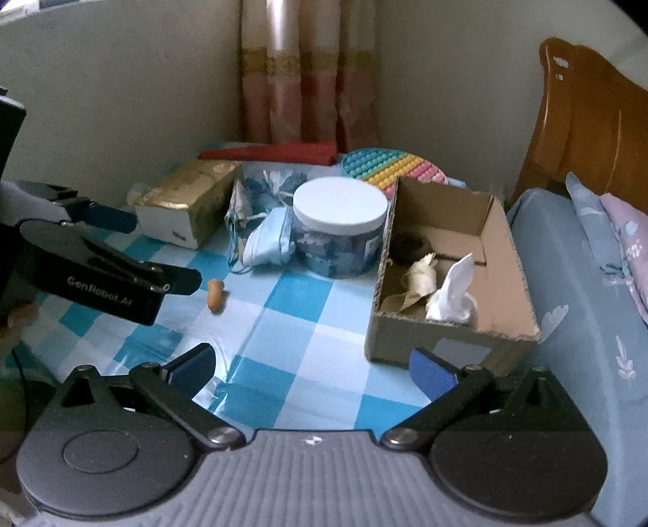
Which is farther from the spot the photo was taken from, the dark fuzzy ball at pixel 409,245 or the spot at pixel 454,292?
dark fuzzy ball
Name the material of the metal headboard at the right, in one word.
Wood, not metal.
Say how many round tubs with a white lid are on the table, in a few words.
One tub.
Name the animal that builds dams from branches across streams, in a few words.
The beaver.
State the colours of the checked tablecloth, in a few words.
Blue and white.
Is the point at 194,219 or the point at 154,87 the nearer one?
point at 194,219
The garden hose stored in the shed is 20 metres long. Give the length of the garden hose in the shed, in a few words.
20 metres.
